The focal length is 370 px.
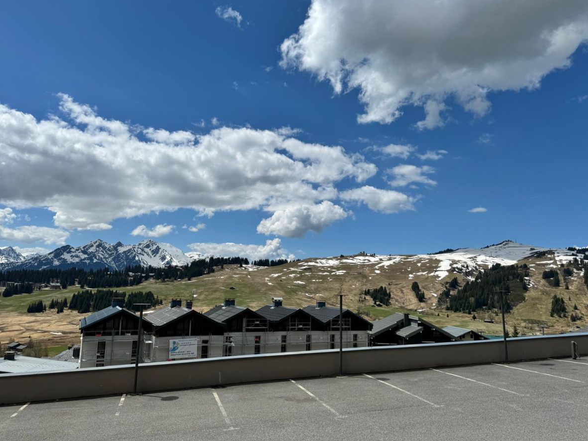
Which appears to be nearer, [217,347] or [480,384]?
[480,384]

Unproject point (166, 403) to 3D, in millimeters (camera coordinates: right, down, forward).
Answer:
(-5170, 7460, 14955)

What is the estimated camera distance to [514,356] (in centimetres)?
2378

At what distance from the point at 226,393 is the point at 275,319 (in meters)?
48.4

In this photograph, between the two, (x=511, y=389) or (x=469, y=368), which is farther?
(x=469, y=368)

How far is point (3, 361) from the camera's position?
49977mm

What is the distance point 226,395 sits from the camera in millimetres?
16065

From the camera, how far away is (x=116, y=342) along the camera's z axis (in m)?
53.5

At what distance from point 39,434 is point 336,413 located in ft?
32.9

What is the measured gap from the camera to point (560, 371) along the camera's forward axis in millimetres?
20989

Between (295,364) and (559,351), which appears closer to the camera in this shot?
(295,364)

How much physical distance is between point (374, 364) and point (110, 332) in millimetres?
45954

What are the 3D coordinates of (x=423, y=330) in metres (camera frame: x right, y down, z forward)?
(22.68, 19.66, 66.26)

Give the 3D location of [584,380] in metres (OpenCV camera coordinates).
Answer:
(14.45, 8.03, 18.98)

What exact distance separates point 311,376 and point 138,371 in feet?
27.8

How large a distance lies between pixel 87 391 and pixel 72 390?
0.61 m

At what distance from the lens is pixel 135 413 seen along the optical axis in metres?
13.7

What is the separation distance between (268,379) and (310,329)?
48.8 meters

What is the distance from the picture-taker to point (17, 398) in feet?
48.3

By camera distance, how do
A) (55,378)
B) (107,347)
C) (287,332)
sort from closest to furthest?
(55,378) → (107,347) → (287,332)

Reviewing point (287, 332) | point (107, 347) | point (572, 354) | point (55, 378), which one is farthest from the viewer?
point (287, 332)

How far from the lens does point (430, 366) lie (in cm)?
2168

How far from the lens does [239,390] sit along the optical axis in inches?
664
